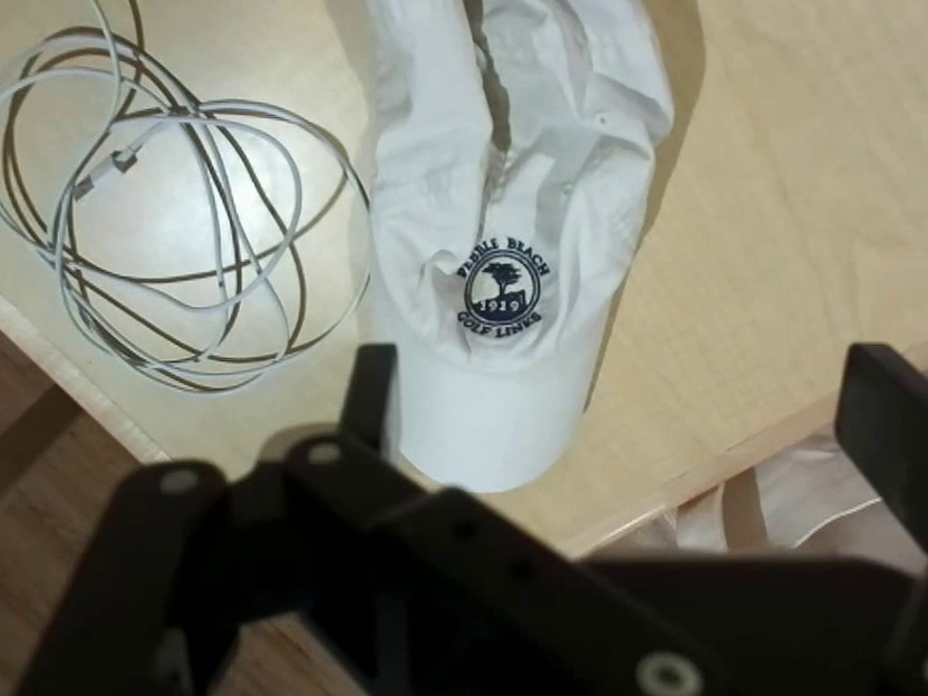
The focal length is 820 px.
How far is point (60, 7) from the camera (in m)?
0.36
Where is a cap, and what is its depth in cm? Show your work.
Position in the image: (523, 103)
Edges: (374, 194), (649, 181)
Span in the image = √((649 - 374)² + (194 - 181)²) = 275 px
Physical span ≈ 12.2 cm
Distance from the camera = focal length × physical span / span in the image = 820 × 12.2 / 275 = 36.4 cm
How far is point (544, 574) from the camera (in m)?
0.09
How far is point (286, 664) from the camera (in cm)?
156.9
